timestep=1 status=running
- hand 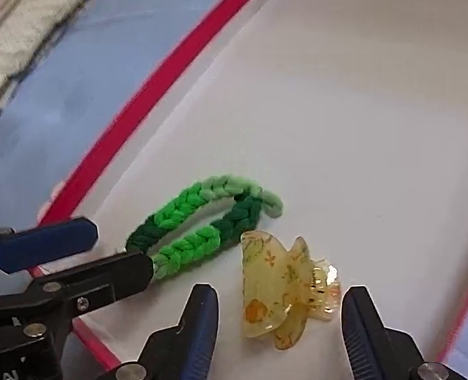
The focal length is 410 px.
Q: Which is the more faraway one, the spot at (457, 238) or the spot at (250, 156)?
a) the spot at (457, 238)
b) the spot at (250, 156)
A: b) the spot at (250, 156)
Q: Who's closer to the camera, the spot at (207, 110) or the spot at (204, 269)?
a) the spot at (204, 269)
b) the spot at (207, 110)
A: a) the spot at (204, 269)
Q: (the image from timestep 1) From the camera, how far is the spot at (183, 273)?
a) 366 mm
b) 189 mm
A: b) 189 mm
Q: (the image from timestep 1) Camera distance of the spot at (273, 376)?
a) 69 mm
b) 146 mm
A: b) 146 mm
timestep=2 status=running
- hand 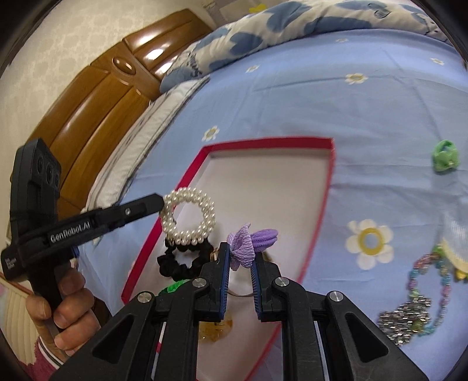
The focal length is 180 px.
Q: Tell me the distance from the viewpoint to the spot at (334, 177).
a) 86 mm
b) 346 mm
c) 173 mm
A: c) 173 mm
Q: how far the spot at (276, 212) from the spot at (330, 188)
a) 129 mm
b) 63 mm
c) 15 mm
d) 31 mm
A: b) 63 mm
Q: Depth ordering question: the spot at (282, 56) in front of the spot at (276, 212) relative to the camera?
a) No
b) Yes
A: a) No
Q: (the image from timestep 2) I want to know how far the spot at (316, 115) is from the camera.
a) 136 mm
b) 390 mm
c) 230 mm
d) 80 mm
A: c) 230 mm
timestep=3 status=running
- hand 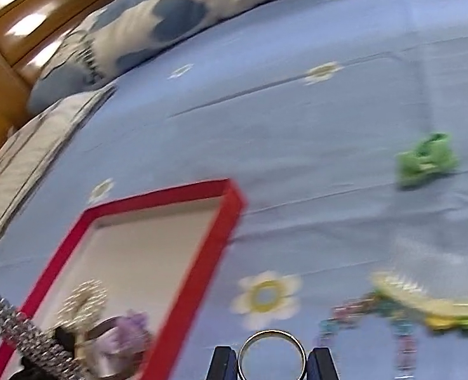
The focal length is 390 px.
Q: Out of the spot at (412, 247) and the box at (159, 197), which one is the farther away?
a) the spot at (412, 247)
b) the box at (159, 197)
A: b) the box at (159, 197)
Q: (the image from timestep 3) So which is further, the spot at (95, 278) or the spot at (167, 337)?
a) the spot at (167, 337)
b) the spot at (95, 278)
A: b) the spot at (95, 278)
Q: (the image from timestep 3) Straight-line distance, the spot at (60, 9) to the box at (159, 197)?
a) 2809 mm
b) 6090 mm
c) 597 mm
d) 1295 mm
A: d) 1295 mm
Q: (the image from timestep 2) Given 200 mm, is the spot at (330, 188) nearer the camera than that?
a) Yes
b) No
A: a) Yes
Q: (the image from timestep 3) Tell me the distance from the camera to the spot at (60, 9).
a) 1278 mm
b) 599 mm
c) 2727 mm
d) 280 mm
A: a) 1278 mm
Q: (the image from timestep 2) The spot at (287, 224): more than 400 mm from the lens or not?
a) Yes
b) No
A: b) No
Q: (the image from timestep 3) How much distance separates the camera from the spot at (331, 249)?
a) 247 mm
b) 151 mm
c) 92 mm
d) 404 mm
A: a) 247 mm
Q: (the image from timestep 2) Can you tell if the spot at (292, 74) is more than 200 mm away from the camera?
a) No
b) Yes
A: b) Yes
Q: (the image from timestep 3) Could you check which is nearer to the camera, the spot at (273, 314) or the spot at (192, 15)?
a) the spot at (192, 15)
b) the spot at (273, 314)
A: b) the spot at (273, 314)
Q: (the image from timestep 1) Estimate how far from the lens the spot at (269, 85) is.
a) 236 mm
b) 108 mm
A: a) 236 mm
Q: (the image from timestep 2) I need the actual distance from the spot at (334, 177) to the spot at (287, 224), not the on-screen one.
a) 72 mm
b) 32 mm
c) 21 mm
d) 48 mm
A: a) 72 mm
